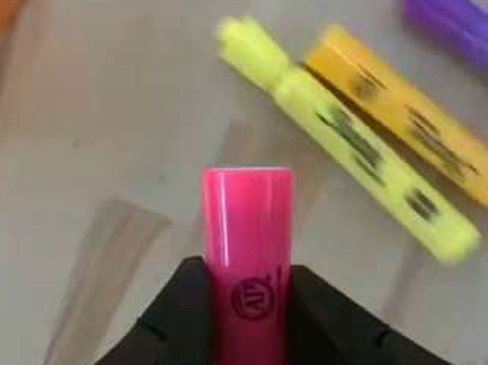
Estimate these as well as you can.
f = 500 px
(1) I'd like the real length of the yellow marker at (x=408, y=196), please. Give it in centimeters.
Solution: 13 centimeters end to end.
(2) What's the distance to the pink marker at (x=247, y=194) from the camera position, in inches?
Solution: The camera is 4 inches from the pink marker at (x=247, y=194).
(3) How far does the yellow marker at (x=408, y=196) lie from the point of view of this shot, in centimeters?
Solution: It's roughly 19 centimeters from the lens.
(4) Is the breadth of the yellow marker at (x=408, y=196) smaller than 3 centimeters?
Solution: Yes
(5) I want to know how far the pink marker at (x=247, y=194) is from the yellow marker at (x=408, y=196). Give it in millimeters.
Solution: Best guess: 117 millimeters.
